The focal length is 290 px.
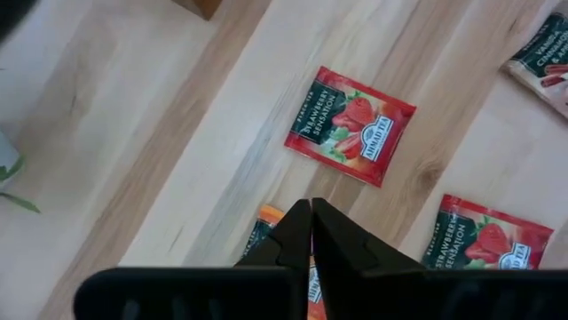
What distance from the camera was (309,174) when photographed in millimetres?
214

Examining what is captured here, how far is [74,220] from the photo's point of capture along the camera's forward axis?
229 millimetres

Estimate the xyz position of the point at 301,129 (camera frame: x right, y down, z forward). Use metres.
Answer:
(0.012, -0.025, 0.214)

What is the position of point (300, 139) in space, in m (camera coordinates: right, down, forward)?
(0.011, -0.018, 0.214)

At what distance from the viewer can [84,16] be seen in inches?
9.23

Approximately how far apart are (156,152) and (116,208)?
0.180 ft

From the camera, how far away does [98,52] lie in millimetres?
232

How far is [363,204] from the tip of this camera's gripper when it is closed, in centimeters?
11.1

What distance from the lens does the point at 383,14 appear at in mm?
214

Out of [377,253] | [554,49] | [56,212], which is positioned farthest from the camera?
[56,212]

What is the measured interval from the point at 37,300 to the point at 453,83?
363 mm

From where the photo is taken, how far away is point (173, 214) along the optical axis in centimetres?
22.2

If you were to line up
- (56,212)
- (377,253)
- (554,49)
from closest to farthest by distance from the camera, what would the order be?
(377,253) → (554,49) → (56,212)

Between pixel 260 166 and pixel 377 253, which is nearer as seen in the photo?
pixel 377 253

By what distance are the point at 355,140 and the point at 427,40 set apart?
0.09 m

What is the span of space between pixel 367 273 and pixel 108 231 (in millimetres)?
233

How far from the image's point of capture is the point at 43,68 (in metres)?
0.24

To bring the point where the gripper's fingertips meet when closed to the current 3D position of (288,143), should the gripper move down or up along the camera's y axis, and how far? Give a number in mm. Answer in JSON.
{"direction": "up", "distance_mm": 33}

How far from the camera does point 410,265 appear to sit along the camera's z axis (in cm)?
6.0

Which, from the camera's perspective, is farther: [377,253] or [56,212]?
[56,212]

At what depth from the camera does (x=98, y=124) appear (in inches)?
9.06

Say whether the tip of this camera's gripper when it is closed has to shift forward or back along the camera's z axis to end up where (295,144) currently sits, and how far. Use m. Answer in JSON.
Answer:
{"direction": "forward", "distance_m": 0.105}

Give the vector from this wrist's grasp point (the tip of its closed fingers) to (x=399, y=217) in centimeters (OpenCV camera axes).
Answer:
(7.2, 2.0, 9.8)

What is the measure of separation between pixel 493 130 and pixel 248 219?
0.621 feet

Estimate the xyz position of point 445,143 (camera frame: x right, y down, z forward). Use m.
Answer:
(0.116, -0.014, 0.207)
